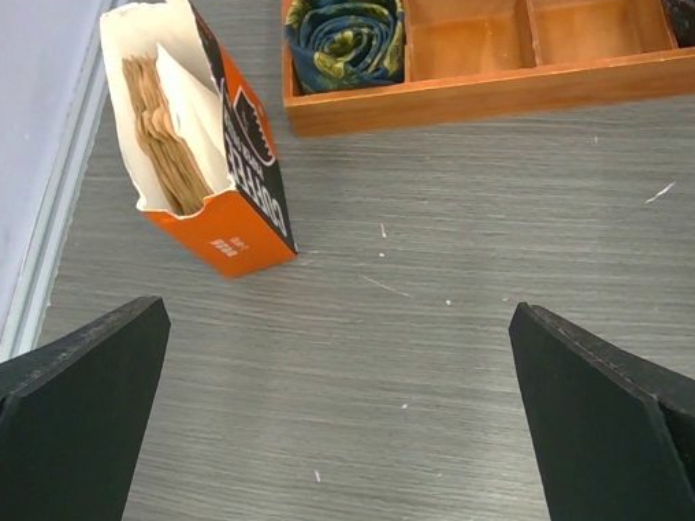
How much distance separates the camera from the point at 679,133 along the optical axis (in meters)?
0.40

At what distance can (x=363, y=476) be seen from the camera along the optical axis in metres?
0.37

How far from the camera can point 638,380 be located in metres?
0.09

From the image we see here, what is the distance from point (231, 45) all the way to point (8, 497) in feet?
1.48

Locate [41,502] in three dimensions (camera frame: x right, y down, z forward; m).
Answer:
(-0.047, 0.037, 0.090)

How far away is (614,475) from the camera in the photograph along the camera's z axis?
94mm

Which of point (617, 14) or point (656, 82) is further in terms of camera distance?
point (617, 14)

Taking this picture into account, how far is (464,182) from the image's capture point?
415 mm

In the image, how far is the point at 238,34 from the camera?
48.3 centimetres

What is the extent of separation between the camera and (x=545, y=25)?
437 millimetres

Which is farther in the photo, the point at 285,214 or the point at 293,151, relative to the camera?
the point at 293,151

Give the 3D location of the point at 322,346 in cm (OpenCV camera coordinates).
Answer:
(-1.7, 5.7, 39.5)

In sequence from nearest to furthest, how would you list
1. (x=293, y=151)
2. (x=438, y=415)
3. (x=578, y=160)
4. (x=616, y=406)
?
1. (x=616, y=406)
2. (x=438, y=415)
3. (x=578, y=160)
4. (x=293, y=151)

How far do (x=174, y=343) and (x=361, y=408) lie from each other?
0.14 meters

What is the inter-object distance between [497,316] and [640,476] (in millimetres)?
302

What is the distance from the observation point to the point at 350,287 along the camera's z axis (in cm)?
40.4

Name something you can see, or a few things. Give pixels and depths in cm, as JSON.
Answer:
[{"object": "orange filter box", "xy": [203, 140], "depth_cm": 32.2}]

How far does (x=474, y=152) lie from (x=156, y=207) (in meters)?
0.22
